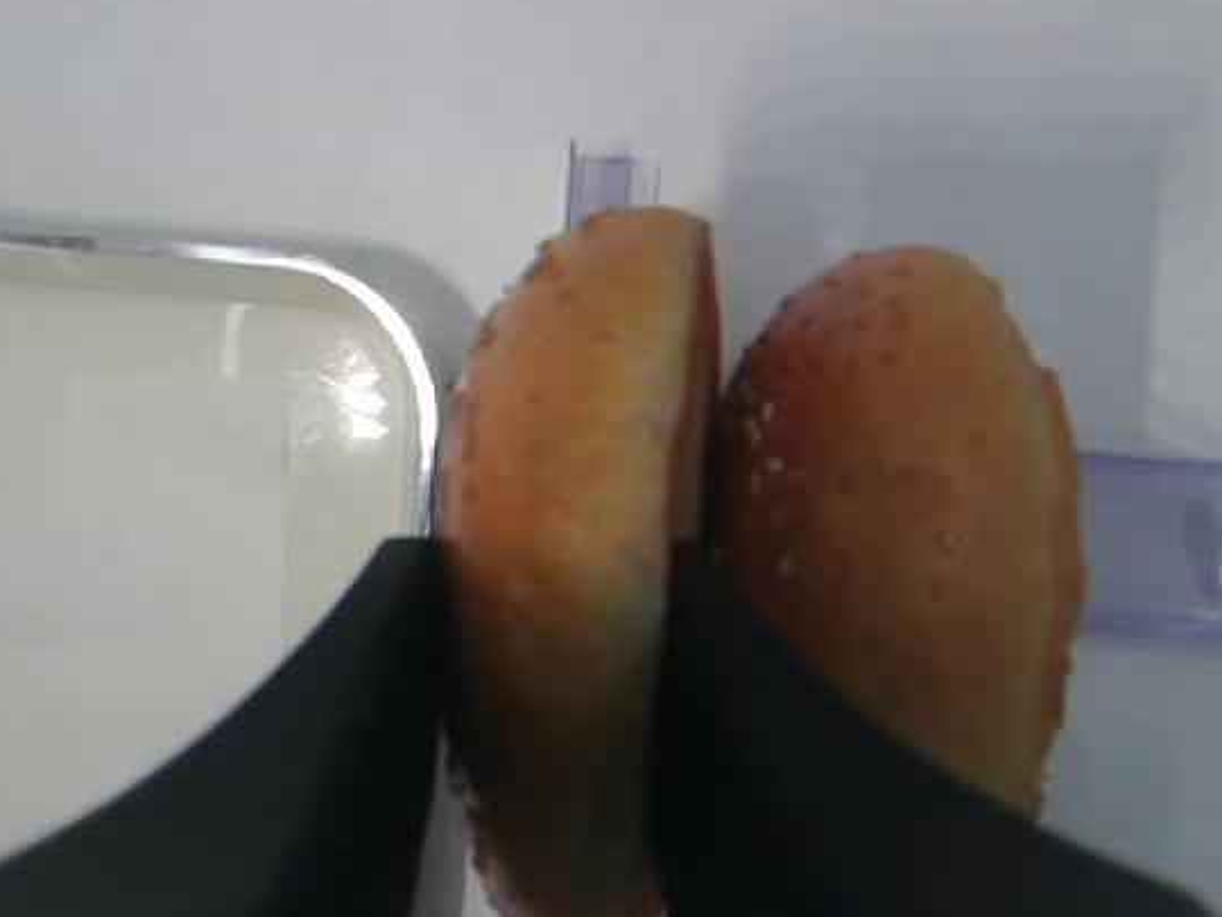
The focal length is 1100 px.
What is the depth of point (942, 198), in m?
0.201
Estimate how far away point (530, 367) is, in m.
0.119
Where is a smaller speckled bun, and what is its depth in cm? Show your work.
Pixel: (901, 512)
Edges: (717, 518), (1083, 538)
Span in pixels = sqrt((1083 - 717)^2 + (538 - 518)^2) = 367 px
Physical span ≈ 4.0 cm
Distance from the camera = focal length * physical span / span in pixels = 1100 * 4.0 / 367 = 12.0 cm
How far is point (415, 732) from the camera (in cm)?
10.2
